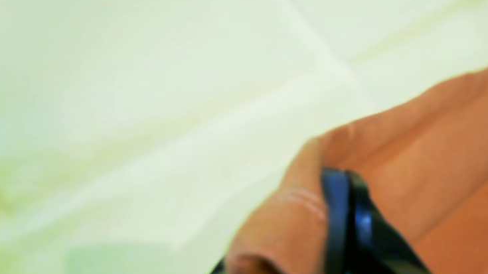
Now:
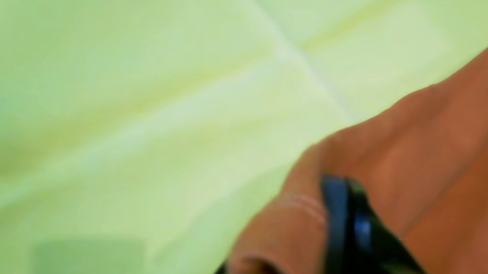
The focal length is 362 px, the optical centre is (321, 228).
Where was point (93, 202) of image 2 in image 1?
[135, 207]
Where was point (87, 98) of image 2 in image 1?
[134, 106]
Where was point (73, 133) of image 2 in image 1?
[119, 138]
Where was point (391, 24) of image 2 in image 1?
[433, 40]
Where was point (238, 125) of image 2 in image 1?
[278, 136]
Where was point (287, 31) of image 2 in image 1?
[330, 45]
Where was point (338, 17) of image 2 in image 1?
[380, 33]
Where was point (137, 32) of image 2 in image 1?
[185, 44]
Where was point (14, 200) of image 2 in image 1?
[59, 202]
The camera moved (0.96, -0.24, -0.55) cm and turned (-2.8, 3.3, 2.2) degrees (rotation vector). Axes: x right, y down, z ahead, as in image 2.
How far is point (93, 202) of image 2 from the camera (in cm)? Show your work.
Match in image 1: (135, 207)
Lens distortion: small
Without the rotation = (135, 207) rotated by (2.8, -3.3, -2.2) degrees = (106, 196)
Disparity in x = 106 - 93 = 13 px
Pixels from centre = 106 - 321 = -215 px
Depth = (focal length * move right - pixels from centre * move ahead) / disparity = (362 * 0.96 - (-215) * (-0.55)) / 13 = (347.52 - 118.25) / 13 = 229.27 / 13 = 17.6 cm
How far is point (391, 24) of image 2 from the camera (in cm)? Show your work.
Match in image 1: (433, 40)
Lens distortion: small
Without the rotation = (433, 40) rotated by (2.8, -3.3, -2.2) degrees = (406, 16)
Disparity in x = 406 - 391 = 15 px
Pixels from centre = 406 - 321 = 85 px
Depth = (focal length * move right - pixels from centre * move ahead) / disparity = (362 * 0.96 - 85 * (-0.55)) / 15 = (347.52 - (-46.75)) / 15 = 394.27 / 15 = 26.3 cm
